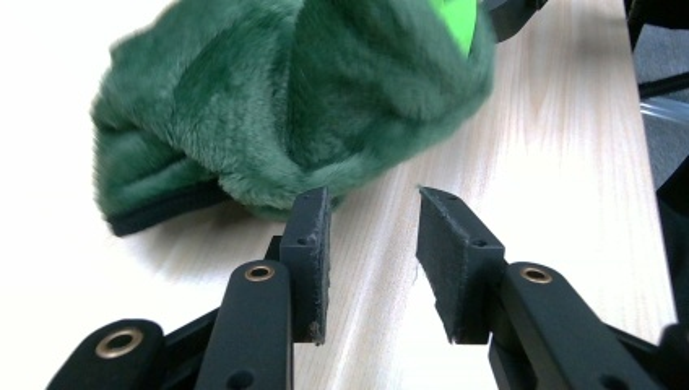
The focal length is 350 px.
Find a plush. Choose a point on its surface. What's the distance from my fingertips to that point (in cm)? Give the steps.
Where the fingertips would meet: pixel (374, 218), depth ≈ 11.4 cm
Plush: pixel (285, 104), depth ≈ 14.2 cm
Ahead = object depth - fingertip depth = 14.2 - 11.4 = 2.8 cm
Right of the fingertips ≈ -3.4 cm
Down from the fingertips ≈ -4.4 cm
Distance = √(ahead² + right² + down²) = √(2.8² + (-3.4)² + (-4.4)²) = 6.2 cm
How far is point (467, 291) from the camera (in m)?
0.076
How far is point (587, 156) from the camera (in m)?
0.206
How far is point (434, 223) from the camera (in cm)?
9.3
